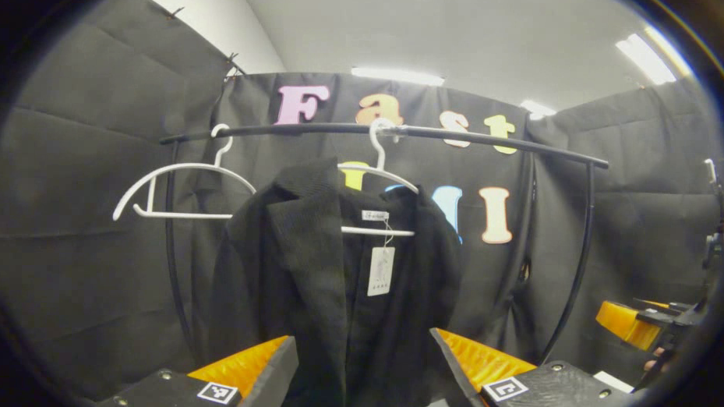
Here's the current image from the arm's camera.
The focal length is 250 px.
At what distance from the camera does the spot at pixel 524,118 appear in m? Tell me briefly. It's about 0.950 m away.
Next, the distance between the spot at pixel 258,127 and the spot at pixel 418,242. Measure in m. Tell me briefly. I get 0.364 m.
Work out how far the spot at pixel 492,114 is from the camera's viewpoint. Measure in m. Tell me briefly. The depth is 1.009 m.
